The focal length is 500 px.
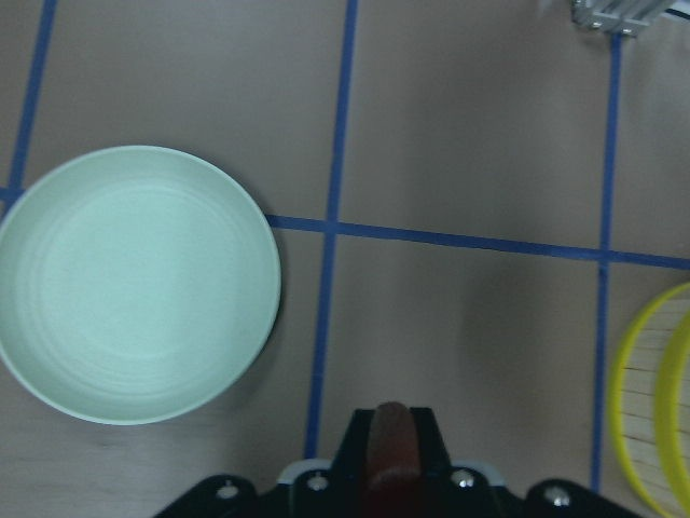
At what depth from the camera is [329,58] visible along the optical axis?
42.3 cm

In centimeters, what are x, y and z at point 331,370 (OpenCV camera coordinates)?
(-1.4, 8.9, 39.4)

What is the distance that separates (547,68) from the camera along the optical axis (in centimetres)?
45.4

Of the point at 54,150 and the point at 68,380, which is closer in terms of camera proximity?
the point at 68,380

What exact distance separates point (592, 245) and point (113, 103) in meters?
0.419

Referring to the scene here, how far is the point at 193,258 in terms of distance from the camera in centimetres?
38.5

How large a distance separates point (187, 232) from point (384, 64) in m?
0.219

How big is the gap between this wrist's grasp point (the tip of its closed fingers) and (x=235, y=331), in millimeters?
240

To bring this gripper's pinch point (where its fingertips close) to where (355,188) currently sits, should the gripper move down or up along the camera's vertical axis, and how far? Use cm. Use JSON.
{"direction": "up", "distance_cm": 11.6}

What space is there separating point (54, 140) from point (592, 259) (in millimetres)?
454

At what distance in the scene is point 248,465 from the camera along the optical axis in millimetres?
377

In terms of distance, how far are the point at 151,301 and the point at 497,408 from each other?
0.289m

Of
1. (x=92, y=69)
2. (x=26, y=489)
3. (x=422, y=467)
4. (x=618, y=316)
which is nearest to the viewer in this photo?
(x=422, y=467)

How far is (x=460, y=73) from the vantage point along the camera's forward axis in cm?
44.0

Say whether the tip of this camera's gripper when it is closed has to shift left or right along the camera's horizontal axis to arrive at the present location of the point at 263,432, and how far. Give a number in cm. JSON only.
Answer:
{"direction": "left", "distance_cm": 7.8}

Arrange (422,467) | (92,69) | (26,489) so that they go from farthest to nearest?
(92,69) → (26,489) → (422,467)

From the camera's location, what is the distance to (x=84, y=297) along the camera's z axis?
14.57 inches

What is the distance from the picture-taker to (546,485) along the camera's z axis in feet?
0.362

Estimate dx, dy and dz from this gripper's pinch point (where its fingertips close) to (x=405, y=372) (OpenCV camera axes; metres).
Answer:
(0.034, 0.034, 0.243)

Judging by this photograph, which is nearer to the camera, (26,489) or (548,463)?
(26,489)

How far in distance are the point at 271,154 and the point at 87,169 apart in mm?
136

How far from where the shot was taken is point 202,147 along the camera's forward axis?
39.9 cm

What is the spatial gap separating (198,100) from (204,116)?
13mm

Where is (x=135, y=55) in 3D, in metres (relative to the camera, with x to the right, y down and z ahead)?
(-0.172, -0.162, 0.399)

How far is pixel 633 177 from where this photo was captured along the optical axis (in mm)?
455

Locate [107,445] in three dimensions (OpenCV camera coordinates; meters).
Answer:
(-0.177, 0.137, 0.364)

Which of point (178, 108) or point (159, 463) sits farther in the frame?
point (178, 108)
